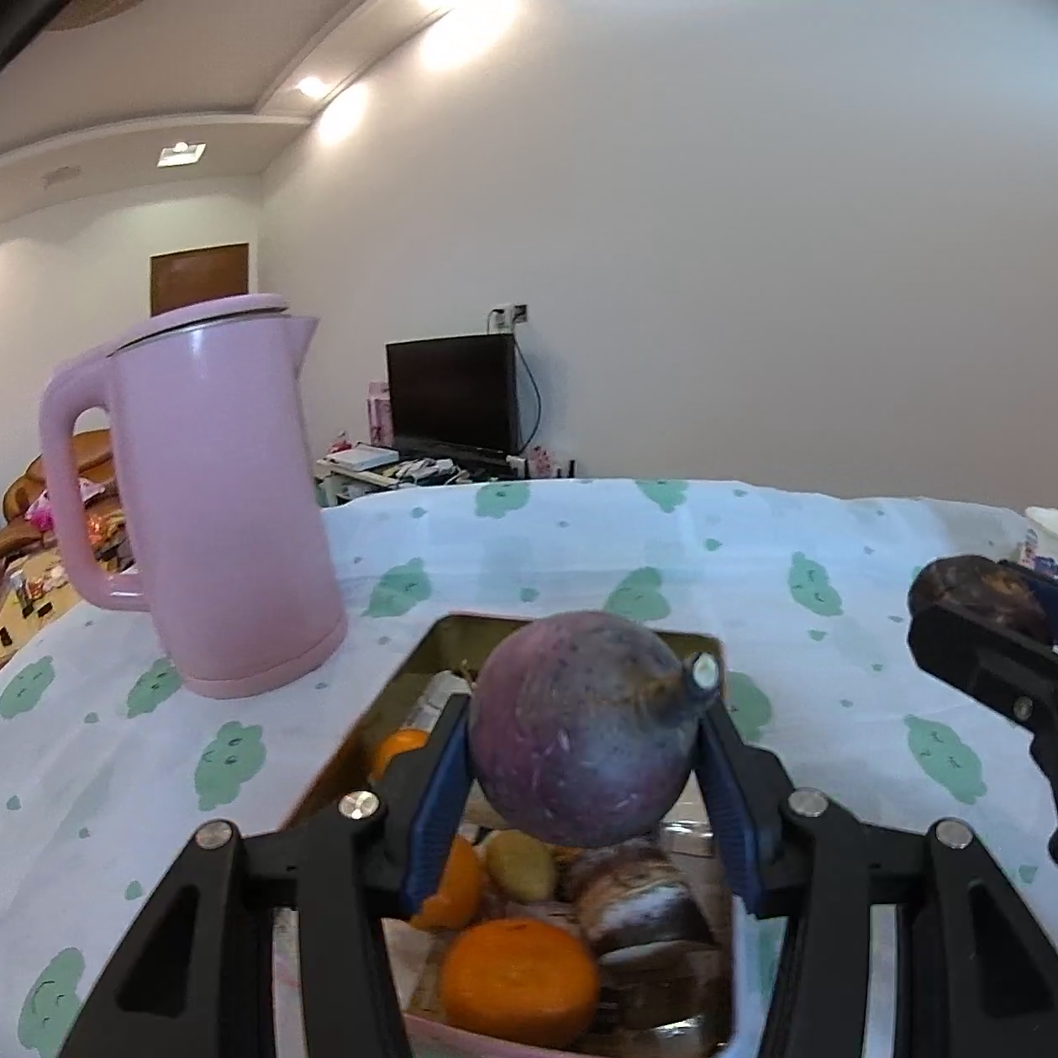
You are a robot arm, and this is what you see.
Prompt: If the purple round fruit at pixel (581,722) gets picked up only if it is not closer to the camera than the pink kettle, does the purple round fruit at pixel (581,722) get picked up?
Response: No

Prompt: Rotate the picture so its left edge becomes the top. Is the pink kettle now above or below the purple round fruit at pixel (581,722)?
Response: Above

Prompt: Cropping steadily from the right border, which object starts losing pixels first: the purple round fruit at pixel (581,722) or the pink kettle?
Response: The purple round fruit

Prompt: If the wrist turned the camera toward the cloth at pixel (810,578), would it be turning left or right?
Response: Right

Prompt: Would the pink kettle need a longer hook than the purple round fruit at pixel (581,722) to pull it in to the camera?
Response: Yes

